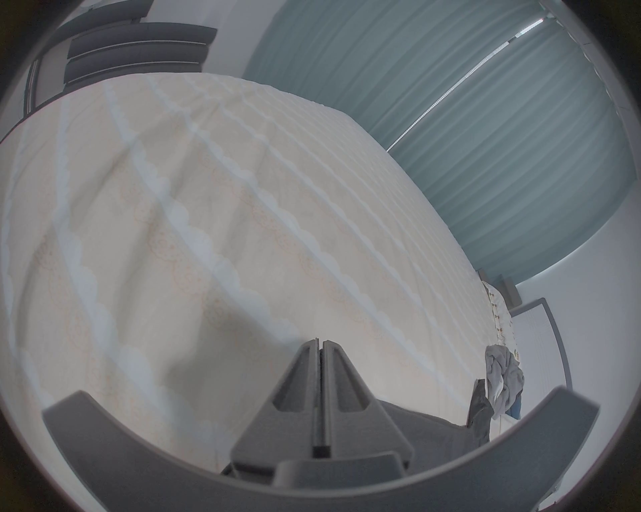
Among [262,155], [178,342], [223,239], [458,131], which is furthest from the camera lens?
[458,131]

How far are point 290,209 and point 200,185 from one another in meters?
0.09

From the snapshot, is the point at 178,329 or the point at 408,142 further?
the point at 408,142

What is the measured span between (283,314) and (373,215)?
0.738 feet

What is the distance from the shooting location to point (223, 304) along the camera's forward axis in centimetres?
9.7

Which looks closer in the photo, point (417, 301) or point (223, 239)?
point (223, 239)

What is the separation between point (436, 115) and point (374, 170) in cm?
100.1

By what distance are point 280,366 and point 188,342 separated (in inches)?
2.25

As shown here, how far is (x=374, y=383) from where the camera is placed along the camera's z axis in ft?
0.42

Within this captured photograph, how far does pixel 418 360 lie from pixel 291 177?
0.27 metres

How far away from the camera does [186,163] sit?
121 mm

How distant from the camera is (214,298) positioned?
95 millimetres

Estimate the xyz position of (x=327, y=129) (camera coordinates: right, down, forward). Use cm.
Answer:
(2.2, -34.5, 40.7)

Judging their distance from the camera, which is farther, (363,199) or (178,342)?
(363,199)

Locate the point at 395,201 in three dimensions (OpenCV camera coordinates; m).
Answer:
(0.187, -0.134, 0.396)

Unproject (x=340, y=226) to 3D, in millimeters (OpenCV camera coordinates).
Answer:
(26, -36, 206)

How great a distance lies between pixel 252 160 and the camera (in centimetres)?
17.3

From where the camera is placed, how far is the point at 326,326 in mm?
131

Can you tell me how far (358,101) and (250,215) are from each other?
143.6 centimetres

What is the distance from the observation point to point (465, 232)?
1.11 m

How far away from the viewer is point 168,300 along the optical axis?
78 millimetres

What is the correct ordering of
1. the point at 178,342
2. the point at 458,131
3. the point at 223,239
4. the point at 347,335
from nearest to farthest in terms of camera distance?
the point at 178,342 → the point at 223,239 → the point at 347,335 → the point at 458,131

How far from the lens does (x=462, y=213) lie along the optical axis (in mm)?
1052
